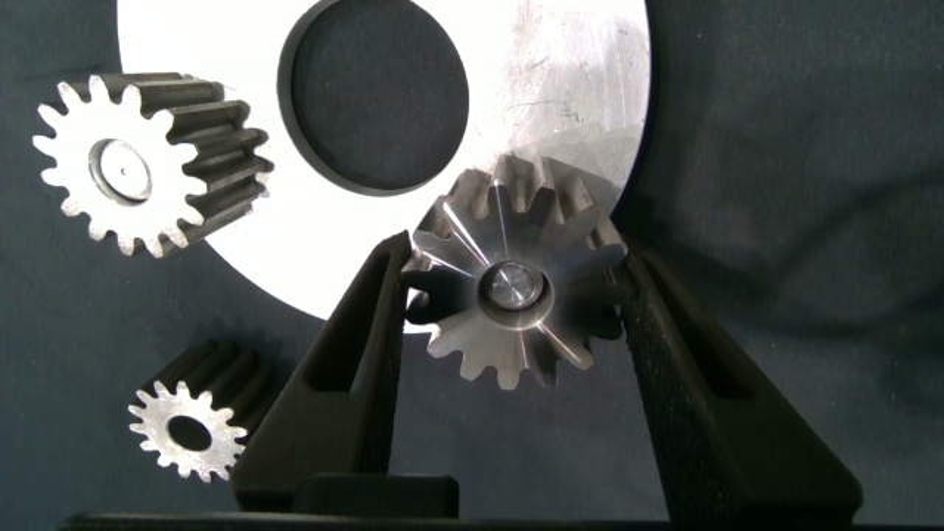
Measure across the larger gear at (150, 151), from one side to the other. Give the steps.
Real size ≈ 4.1 cm
Opposite edges: (150, 74), (150, 252)
Apparent size = 252 − 74 = 178 px
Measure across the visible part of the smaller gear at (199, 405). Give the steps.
Real size ≈ 4.6 cm
Opposite edges: (163, 467), (235, 346)
Apparent size = √((235 − 163)² + (467 − 346)²) = 141 px
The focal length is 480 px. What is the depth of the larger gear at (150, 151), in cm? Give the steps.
Depth = focal length × real size / apparent size = 480 × 4.1 / 178 = 11.1 cm
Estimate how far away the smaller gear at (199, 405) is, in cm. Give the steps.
Depth = focal length × real size / apparent size = 480 × 4.6 / 141 = 15.7 cm
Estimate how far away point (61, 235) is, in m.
0.16
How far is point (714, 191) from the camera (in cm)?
13.1
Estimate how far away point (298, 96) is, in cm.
13.0
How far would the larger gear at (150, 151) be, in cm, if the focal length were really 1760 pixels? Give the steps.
Depth = focal length × real size / apparent size = 1760 × 4.1 / 178 = 40.5 cm
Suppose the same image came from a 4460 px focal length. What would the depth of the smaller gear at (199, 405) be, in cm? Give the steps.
Depth = focal length × real size / apparent size = 4460 × 4.6 / 141 = 145.5 cm
